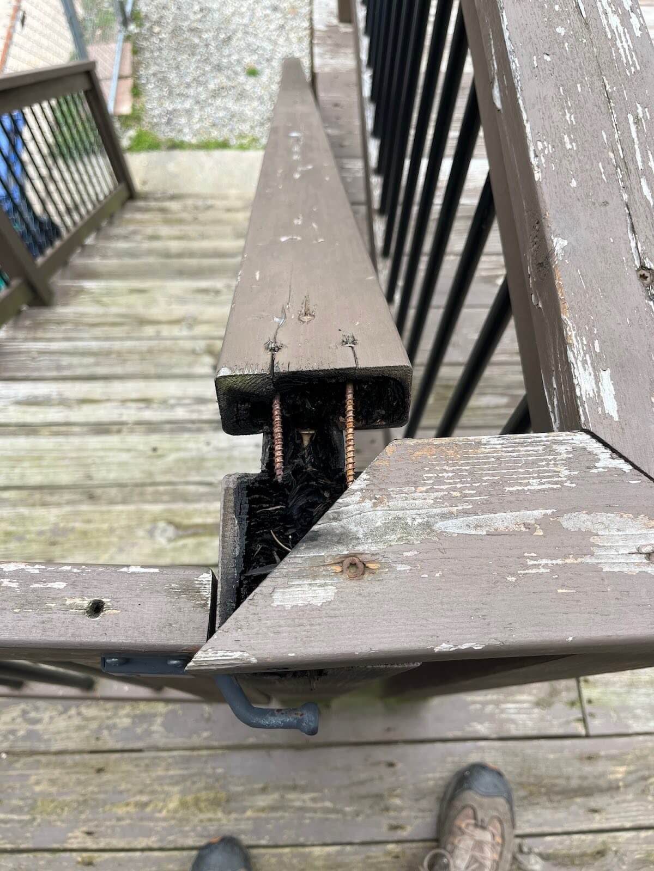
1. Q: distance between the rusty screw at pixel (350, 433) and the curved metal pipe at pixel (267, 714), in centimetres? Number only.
16.5
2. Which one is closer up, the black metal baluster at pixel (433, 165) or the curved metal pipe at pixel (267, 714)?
curved metal pipe
